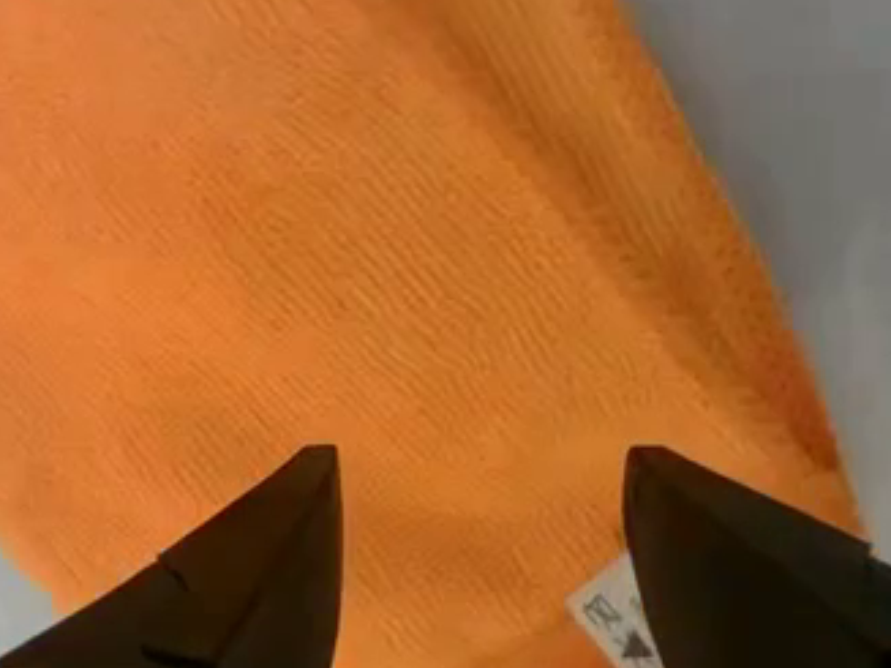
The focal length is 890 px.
The small white label @ (603, 603) stays where it is. Does the cloth @ (178, 140) need to be moved left or right to reach it?
Answer: Right
Ignoring horizontal offset, is the small white label @ (603, 603) down or up from the cloth @ (178, 140) in the frame?
Answer: Down
Determine whether a 0.02 meters forward translation of the gripper leaves the fingertips short of the point level with the small white label @ (603, 603). Return a boolean.
Answer: True
